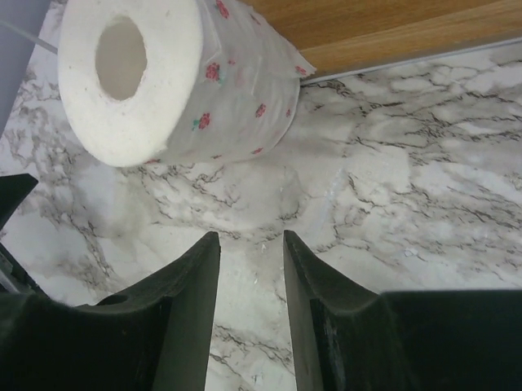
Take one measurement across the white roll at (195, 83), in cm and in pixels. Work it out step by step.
True span ≈ 15.3 cm
Opposite edges: (59, 83), (298, 83)
Span in the image = 298 - 59 = 239 px
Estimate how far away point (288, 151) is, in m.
0.246
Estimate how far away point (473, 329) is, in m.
0.031
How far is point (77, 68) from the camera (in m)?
0.178
